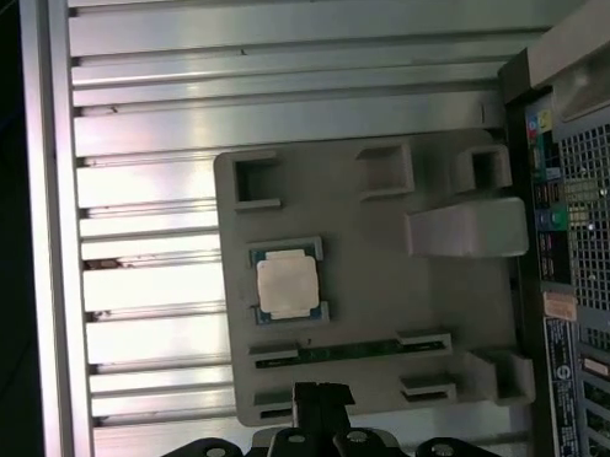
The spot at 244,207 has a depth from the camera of 33 cm.
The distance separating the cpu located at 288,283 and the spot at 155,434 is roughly 16 cm.
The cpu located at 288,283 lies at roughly 35 cm from the camera.
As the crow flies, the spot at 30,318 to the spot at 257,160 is 105 cm.
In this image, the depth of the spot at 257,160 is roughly 34 cm.
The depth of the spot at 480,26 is 39 cm.
